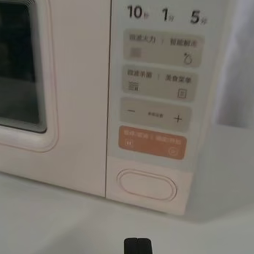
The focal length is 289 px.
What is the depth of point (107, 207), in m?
0.301
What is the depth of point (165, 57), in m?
0.212
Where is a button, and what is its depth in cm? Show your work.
Pixel: (147, 185)
Opposite edges: (117, 179), (176, 191)
Span in the image = √((176 − 117)² + (191 − 179)²) = 60 px
Actual span ≈ 5.7 cm
Depth = focal length × actual span / span in the image = 289 × 5.7 / 60 = 27.5 cm
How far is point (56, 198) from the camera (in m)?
0.308
